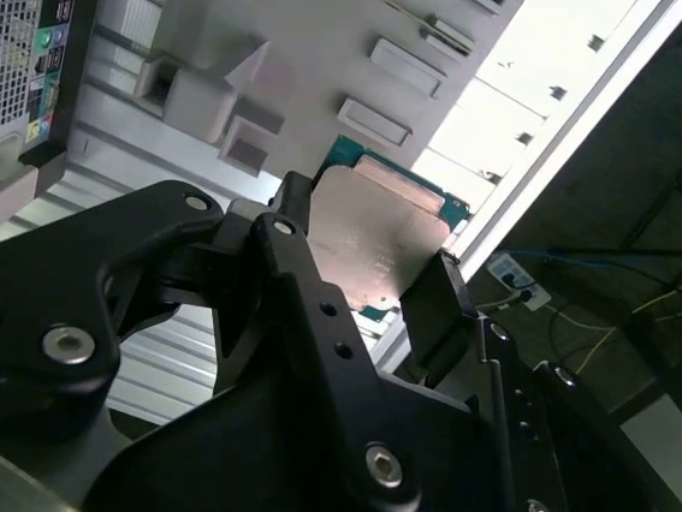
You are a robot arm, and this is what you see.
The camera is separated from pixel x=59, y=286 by 7 cm.
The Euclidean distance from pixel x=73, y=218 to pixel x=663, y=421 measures 201 cm.
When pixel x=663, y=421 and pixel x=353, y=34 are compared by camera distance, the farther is pixel x=663, y=421.
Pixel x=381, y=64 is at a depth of 34 cm.
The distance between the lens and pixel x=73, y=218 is 8 cm.
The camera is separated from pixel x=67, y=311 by 6 cm.
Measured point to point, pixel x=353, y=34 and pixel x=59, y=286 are 32 cm apart.
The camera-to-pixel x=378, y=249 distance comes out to 15 cm.
